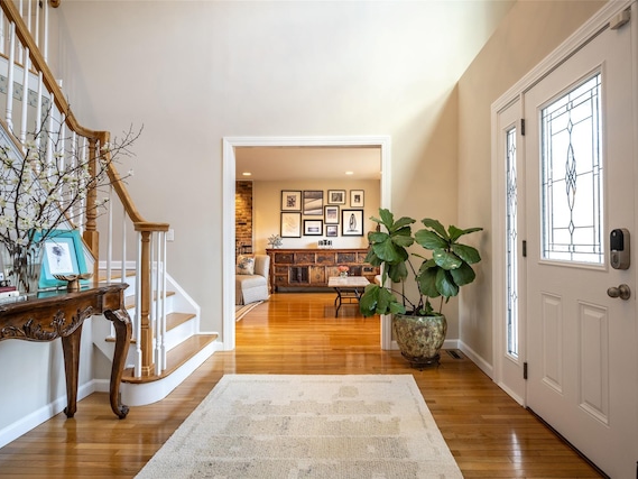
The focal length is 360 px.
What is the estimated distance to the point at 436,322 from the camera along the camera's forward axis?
2924mm

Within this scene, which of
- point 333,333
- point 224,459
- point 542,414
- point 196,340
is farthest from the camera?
point 333,333

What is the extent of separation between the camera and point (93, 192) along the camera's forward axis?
2490mm

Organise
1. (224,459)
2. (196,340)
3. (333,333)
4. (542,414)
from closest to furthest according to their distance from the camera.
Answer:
(224,459) < (542,414) < (196,340) < (333,333)

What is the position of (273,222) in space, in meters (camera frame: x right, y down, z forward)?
(-1.06, -0.39, 8.33)

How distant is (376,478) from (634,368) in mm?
1141

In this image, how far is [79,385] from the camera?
2.42m

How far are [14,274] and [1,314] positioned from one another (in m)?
0.34

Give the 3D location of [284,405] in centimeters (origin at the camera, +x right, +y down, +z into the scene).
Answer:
(-22, 105, 227)

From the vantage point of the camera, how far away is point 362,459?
1.68 metres

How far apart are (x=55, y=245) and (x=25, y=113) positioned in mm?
885

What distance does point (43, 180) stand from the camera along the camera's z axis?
173 cm

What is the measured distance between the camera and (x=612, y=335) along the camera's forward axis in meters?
1.51

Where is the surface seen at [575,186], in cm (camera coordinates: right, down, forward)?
(131, -27, 179)

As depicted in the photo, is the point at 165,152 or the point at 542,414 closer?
the point at 542,414

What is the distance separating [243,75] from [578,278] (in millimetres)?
3294

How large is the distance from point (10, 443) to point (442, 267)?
279cm

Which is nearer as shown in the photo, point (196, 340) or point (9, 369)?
point (9, 369)

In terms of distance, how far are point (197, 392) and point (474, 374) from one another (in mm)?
2115

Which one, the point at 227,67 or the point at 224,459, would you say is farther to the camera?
the point at 227,67

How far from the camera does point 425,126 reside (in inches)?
137

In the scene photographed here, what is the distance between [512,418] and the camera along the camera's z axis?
208 cm

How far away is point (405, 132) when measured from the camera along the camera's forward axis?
349 centimetres
